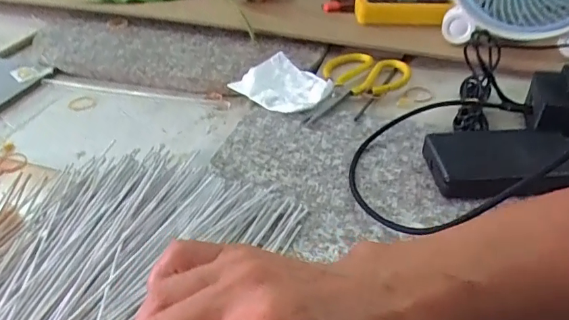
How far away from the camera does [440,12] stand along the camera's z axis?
2.369 ft

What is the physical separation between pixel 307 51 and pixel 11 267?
47.0cm

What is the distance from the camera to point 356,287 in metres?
0.25

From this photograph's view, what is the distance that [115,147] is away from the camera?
521mm

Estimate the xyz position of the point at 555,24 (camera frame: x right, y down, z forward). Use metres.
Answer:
(0.330, -0.165, 0.586)

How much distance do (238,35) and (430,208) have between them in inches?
16.63

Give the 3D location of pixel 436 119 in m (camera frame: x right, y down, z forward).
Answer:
(0.163, -0.043, 0.519)

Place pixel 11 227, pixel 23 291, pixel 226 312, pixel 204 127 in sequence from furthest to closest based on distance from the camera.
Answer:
1. pixel 204 127
2. pixel 11 227
3. pixel 23 291
4. pixel 226 312

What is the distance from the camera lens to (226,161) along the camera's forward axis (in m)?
0.48

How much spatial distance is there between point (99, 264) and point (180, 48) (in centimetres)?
43.0

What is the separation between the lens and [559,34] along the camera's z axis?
0.59m

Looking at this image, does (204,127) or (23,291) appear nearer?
(23,291)

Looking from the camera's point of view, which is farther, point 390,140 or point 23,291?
point 390,140

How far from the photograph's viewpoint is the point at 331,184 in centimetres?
45.0

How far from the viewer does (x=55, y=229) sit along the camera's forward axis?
15.02 inches

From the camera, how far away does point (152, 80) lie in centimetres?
64.1

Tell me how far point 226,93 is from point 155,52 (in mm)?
151

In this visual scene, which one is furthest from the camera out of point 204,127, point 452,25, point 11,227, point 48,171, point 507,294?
point 452,25

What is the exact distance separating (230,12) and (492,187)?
48.7cm

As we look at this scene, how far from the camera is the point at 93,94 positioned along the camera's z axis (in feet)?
2.05

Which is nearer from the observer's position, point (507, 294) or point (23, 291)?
point (507, 294)

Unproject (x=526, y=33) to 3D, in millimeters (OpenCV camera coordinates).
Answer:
(301, -157, 599)

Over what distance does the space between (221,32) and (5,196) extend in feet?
1.29
